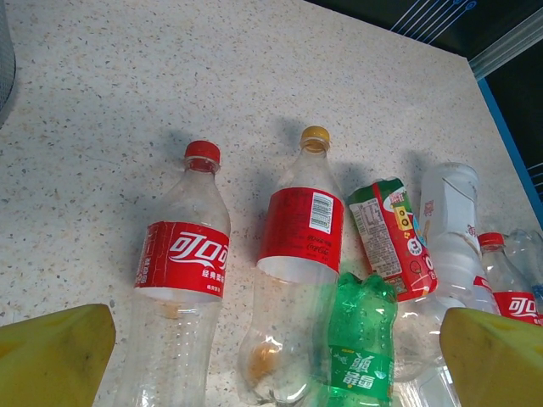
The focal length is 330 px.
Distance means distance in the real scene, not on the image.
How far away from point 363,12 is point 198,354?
1.883 ft

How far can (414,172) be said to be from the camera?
1.556ft

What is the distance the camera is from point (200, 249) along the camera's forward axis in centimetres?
22.5

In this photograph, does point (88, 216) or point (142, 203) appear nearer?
point (88, 216)

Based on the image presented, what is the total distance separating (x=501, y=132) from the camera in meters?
0.67

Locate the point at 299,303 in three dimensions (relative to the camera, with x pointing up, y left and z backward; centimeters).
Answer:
(-8.3, -2.3, -27.5)

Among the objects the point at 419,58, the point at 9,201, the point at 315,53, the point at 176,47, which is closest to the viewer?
the point at 9,201

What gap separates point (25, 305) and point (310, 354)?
0.21 metres

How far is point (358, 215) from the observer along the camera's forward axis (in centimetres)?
33.6

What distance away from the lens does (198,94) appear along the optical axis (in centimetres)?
34.5

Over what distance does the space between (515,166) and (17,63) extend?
0.79 m

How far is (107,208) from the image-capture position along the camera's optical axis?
0.27 metres

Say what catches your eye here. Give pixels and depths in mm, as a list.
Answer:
- gold-capped bottle (297, 254): 256 mm
- red-capped bottle (182, 280): 213 mm
- red-and-green labelled bottle (390, 237): 320 mm
- green bottle (365, 339): 269 mm

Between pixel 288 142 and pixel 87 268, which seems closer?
pixel 87 268

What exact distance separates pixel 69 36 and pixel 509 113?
807 millimetres

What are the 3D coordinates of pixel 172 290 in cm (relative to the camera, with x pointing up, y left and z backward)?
(-5.6, 6.3, -21.1)

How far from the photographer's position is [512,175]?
24.26 inches

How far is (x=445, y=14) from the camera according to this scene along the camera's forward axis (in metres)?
0.59
